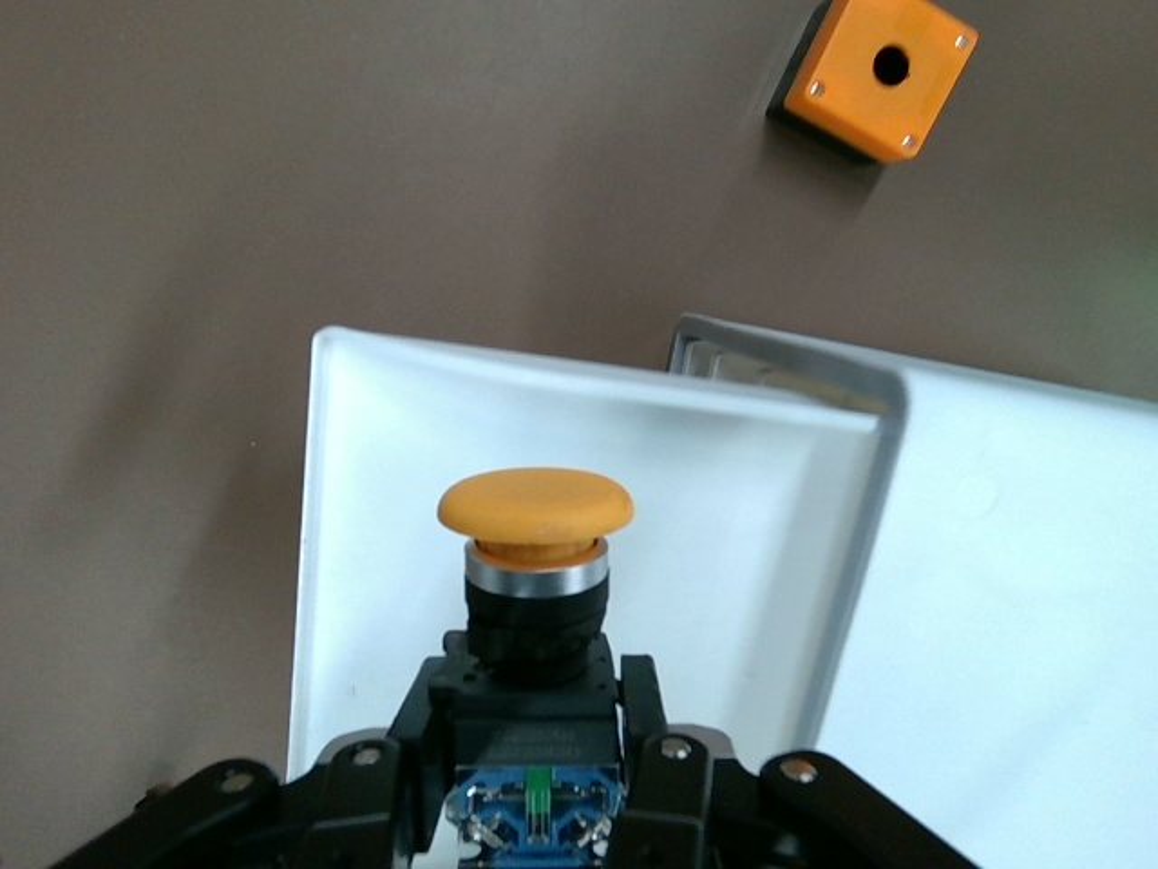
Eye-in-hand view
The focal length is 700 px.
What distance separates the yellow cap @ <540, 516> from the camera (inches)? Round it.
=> About 6 inches
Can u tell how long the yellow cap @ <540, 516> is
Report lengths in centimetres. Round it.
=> About 4 centimetres
